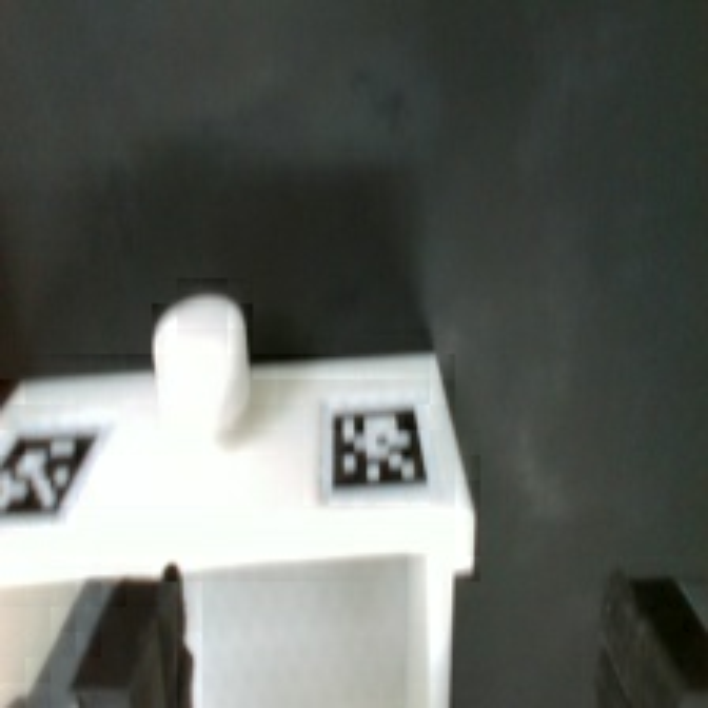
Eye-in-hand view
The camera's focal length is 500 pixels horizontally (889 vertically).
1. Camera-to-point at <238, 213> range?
12.4cm from the camera.
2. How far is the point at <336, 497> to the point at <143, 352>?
6.3cm or so.
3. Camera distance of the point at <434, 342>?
Close to 13.5cm.
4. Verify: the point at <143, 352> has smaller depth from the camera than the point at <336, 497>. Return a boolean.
false
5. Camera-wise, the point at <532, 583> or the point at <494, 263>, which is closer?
It's the point at <494, 263>.
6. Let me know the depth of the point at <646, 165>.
I'd estimate 12.5cm.
